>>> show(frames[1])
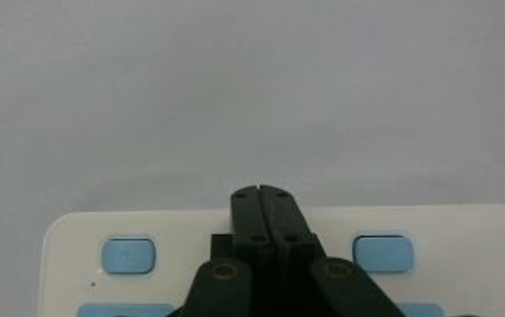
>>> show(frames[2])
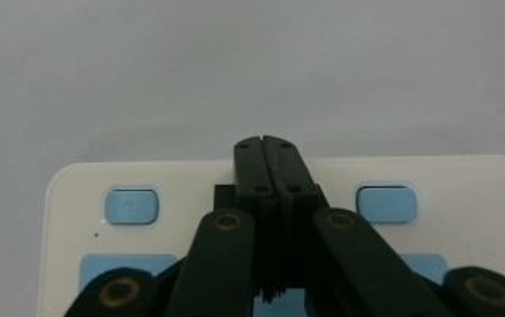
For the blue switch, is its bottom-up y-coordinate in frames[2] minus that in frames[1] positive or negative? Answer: positive
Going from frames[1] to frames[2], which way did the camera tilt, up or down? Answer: down
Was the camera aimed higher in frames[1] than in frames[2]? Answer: yes
